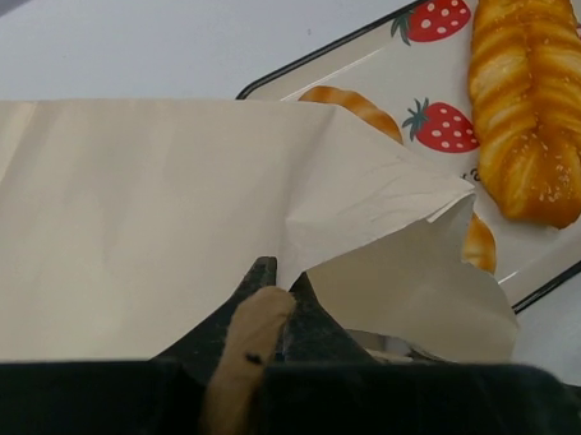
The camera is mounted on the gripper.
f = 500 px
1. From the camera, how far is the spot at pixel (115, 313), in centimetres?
Approximately 30.2 cm.
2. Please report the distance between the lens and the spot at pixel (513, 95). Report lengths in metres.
Approximately 0.388 m.
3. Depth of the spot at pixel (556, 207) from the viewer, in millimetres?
Approximately 354 mm.
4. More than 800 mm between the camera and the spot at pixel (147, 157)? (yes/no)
No.
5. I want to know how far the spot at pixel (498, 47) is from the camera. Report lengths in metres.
Approximately 0.403 m.
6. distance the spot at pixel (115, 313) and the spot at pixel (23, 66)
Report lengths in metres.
Approximately 0.279 m.
